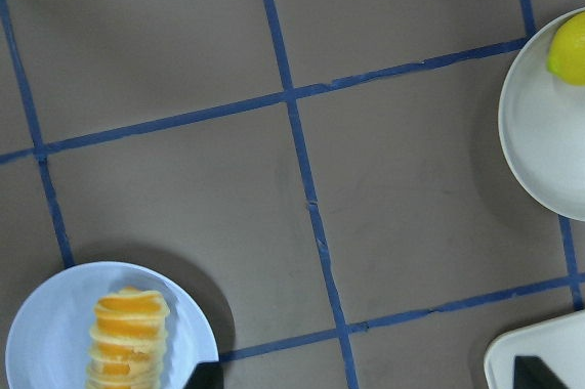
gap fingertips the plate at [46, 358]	42 cm
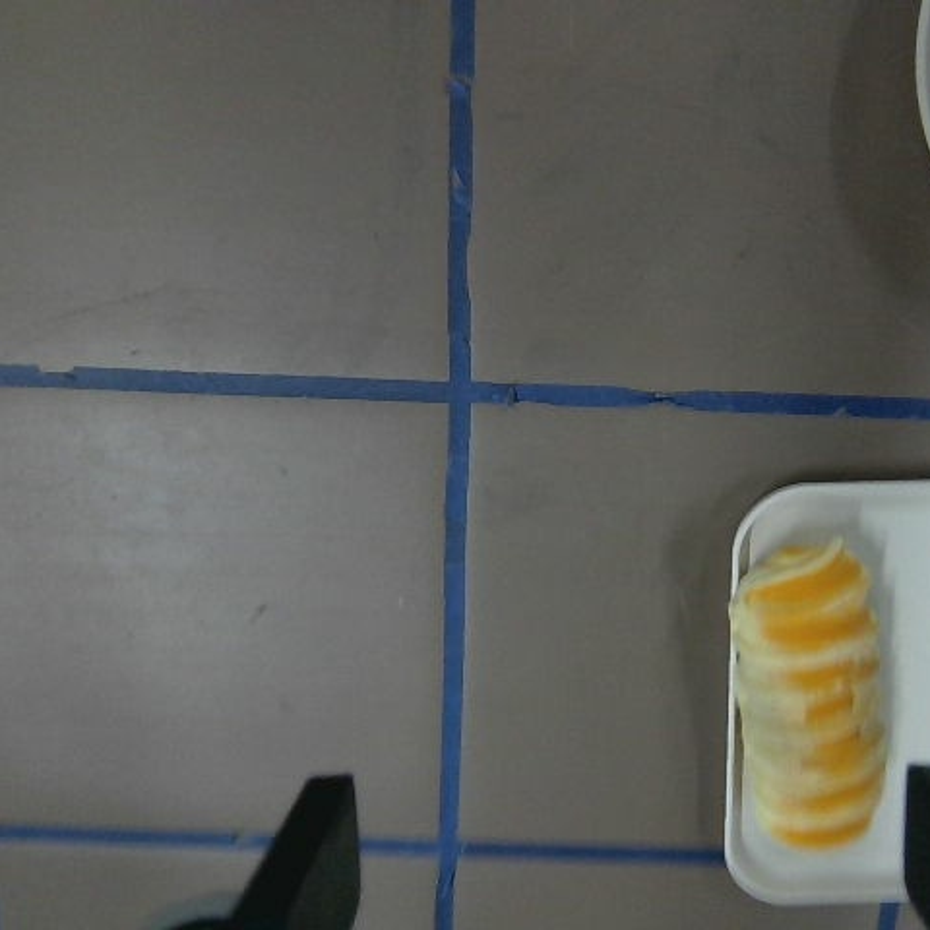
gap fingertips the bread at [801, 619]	25 cm
